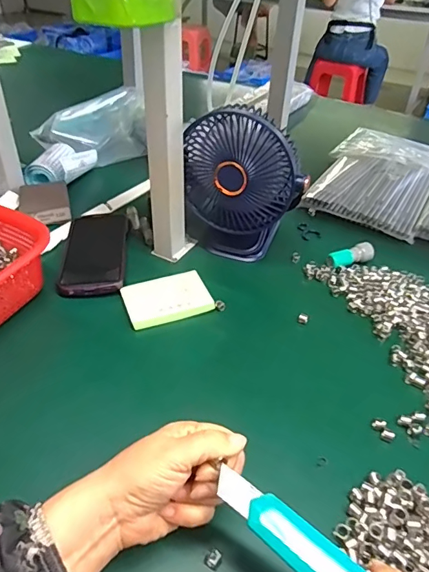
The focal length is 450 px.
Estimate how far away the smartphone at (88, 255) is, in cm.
58.9
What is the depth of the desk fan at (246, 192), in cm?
55.8
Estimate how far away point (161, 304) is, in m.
0.511
